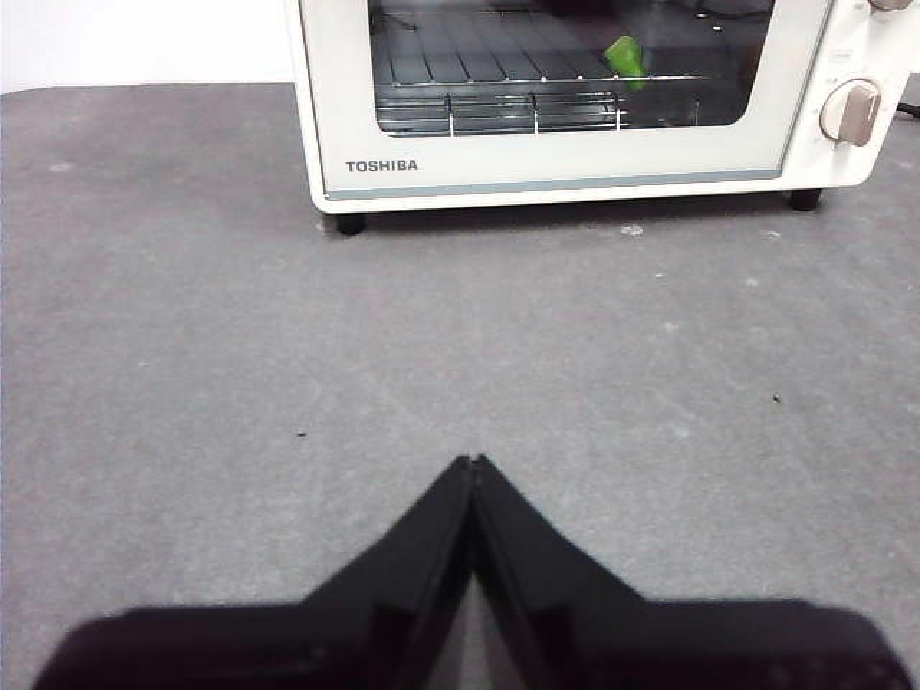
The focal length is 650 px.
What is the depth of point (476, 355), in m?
0.331
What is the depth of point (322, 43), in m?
0.334
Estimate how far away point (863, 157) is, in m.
0.419
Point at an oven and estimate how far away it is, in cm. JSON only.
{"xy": [439, 104], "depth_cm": 36.7}
